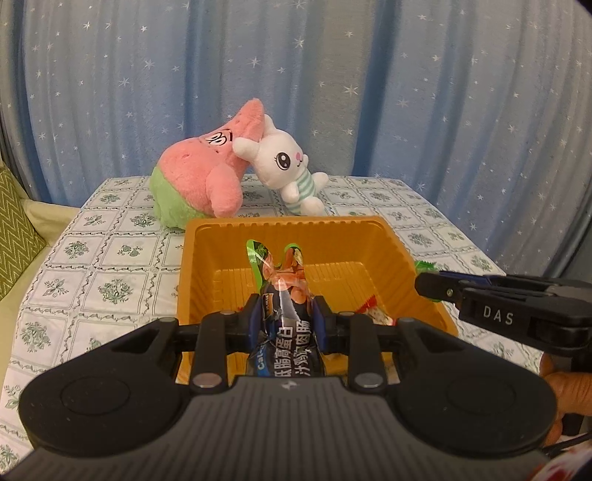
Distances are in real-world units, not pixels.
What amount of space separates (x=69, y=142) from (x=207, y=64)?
23.50 inches

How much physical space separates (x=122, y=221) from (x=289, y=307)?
1.380ft

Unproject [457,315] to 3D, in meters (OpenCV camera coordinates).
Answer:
(0.248, 0.118, 0.338)

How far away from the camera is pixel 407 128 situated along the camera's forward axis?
0.69 metres

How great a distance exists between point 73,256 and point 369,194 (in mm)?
617

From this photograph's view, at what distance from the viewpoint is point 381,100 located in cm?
67.6

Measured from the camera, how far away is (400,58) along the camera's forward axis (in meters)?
0.59

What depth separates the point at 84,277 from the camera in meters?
0.31

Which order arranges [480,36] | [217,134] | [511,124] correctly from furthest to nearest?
[511,124]
[480,36]
[217,134]

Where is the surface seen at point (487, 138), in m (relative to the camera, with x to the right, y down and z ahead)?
(0.634, -0.306, 0.671)

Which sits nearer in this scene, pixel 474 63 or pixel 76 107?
pixel 474 63

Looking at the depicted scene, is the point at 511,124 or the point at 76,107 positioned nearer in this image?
the point at 511,124

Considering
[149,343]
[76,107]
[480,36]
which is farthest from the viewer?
[76,107]

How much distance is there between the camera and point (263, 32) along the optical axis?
563mm

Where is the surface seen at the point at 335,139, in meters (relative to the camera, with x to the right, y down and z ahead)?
(0.116, -0.236, 0.654)

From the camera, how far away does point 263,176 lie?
432mm

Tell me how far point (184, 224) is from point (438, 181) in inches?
30.94

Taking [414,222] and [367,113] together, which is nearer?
[414,222]

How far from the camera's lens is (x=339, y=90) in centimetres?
58.6

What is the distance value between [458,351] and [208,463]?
0.232 ft

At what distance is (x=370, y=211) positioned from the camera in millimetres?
554

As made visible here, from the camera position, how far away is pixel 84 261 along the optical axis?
33.4 cm

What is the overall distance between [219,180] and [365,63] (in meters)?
0.46
